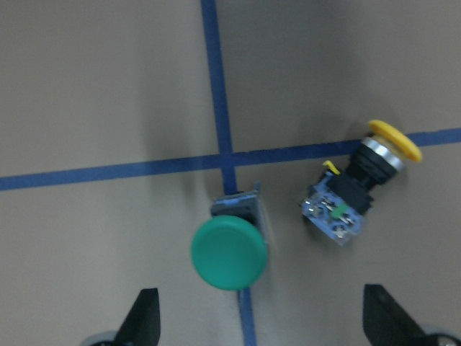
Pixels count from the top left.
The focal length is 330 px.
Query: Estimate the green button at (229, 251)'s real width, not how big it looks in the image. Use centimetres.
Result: 3.7 centimetres.
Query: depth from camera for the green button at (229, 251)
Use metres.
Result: 0.165 metres.
